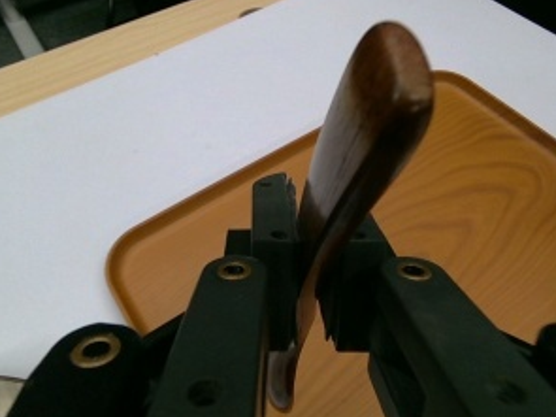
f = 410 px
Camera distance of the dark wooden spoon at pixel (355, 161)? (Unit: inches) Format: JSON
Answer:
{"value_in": 2.4}
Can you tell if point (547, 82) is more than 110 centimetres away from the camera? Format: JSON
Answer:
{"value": false}
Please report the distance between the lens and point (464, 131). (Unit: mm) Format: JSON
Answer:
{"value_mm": 383}
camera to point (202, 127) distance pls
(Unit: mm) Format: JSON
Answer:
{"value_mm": 374}
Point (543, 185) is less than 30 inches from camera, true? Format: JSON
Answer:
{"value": true}
